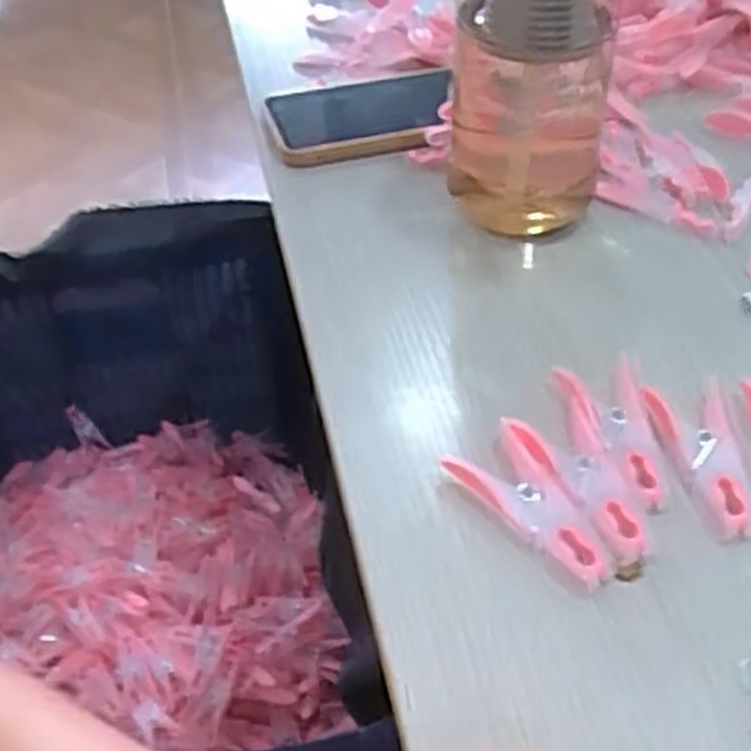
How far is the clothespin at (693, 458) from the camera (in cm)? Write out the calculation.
Edge pixels: (643, 386), (746, 536)
True size ≈ 7.5 cm
Size in the image = √((746 - 643)² + (536 - 386)²) = 182 px
Focal length ≈ 910 px
Depth = focal length · true size / size in the image = 910 · 7.5 / 182 = 37.5 cm
